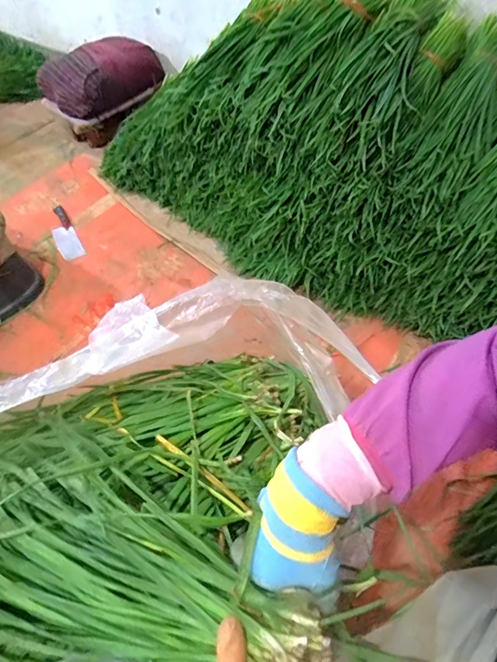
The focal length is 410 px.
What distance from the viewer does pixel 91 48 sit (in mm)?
1433

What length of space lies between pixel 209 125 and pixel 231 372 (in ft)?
2.329

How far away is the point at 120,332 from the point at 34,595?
290 mm

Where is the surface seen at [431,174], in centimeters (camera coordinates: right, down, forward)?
(38.0, -32.5, 85.4)

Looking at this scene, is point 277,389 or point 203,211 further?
point 203,211

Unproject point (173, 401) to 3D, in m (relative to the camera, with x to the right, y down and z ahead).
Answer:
(-0.113, 0.106, 0.615)

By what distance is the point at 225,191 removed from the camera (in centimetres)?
113.9

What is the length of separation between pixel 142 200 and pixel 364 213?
78.9 cm

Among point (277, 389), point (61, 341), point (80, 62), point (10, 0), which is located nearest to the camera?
point (277, 389)

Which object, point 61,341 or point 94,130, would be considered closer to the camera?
point 61,341

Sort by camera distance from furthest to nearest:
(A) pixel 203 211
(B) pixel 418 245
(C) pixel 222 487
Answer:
(A) pixel 203 211 → (B) pixel 418 245 → (C) pixel 222 487

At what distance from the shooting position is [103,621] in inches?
14.30

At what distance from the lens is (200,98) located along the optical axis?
1064 millimetres

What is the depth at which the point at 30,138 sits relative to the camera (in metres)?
1.750

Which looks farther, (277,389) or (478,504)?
(478,504)

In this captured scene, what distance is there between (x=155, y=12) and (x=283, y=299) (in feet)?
4.792

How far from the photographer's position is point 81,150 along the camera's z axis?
165.6cm

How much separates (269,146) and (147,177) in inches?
20.51

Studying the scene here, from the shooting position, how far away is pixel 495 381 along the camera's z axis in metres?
0.282

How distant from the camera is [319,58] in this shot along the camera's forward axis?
2.983 feet

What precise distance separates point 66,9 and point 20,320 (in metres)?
1.412

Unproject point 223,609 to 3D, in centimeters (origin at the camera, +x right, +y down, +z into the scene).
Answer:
(-2.0, 22.7, 33.5)

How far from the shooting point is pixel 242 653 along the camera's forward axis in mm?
314
